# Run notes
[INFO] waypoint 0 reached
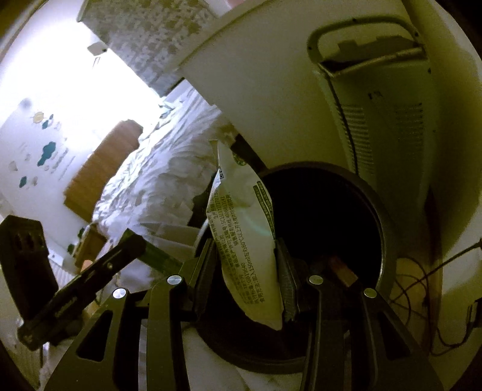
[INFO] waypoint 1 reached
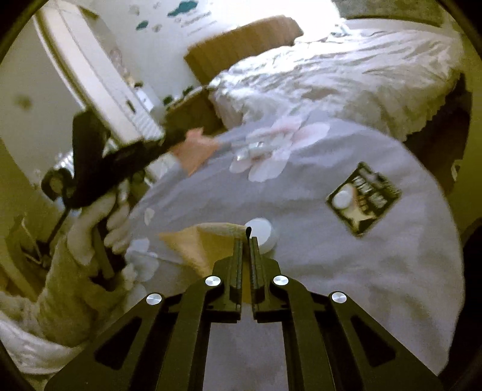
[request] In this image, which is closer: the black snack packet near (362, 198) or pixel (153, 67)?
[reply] black snack packet near (362, 198)
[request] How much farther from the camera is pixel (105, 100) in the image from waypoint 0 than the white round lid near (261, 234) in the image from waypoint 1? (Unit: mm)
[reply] 1768
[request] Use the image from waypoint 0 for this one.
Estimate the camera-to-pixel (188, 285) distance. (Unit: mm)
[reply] 80
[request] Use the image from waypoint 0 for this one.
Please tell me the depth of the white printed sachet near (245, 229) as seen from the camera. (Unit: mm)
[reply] 119
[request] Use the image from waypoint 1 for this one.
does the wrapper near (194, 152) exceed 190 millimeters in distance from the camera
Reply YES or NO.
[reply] YES
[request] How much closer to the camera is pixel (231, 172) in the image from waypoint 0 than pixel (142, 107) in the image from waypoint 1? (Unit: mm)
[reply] 1166
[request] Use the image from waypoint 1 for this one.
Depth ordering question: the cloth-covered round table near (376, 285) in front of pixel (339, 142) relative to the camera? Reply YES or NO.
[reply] YES
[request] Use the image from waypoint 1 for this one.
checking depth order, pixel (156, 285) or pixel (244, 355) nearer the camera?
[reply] pixel (244, 355)
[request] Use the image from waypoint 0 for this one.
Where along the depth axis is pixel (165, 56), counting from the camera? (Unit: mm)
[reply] 1370
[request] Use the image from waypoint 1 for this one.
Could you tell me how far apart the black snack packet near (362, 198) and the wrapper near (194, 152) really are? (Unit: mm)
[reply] 228
